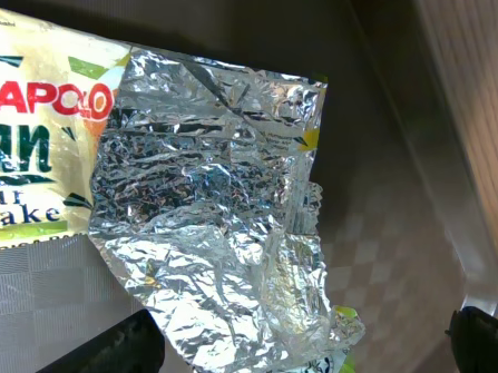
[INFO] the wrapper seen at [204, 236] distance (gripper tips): 3 cm
